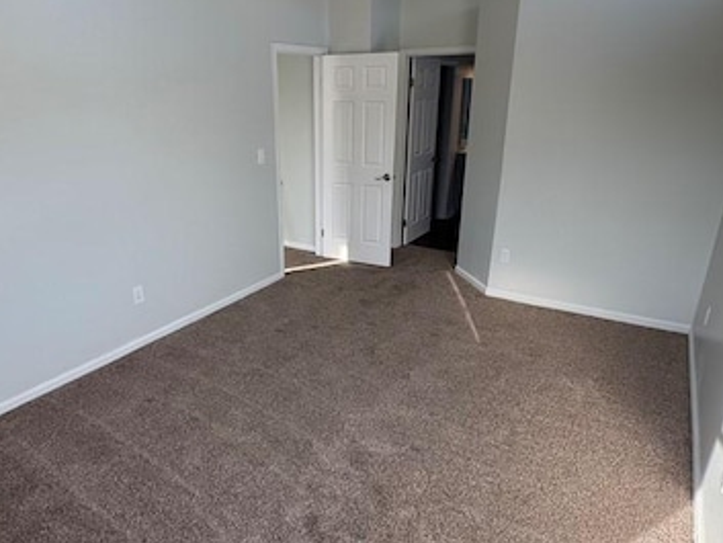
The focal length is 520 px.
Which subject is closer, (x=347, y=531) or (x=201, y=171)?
(x=347, y=531)

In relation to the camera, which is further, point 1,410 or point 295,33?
point 295,33

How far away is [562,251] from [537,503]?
7.80 ft

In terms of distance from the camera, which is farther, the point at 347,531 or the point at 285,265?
the point at 285,265

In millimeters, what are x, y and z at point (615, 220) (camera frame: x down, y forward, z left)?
(-362, 3979, -1801)

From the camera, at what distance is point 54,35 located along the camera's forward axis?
8.69 feet

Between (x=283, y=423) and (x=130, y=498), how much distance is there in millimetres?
838

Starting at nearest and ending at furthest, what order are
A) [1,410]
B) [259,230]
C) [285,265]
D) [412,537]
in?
[412,537] < [1,410] < [259,230] < [285,265]

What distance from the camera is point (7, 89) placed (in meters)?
2.47

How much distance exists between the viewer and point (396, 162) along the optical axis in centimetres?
519

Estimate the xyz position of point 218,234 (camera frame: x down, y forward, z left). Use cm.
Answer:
(-28, 399, 114)

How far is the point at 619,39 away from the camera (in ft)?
12.1

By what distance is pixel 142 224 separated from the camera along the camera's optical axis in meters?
3.32

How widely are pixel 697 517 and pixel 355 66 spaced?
4.19m

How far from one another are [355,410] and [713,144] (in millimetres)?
2884

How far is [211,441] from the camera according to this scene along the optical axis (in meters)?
2.55

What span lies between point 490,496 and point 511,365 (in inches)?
48.0

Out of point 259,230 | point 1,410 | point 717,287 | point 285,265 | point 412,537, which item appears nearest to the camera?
point 412,537

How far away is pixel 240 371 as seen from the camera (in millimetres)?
3209

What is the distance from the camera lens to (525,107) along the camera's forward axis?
158 inches

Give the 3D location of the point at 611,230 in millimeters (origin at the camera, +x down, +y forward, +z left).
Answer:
(-290, 4010, -1787)

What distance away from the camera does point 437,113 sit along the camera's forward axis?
6.10 m

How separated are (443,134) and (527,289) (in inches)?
112
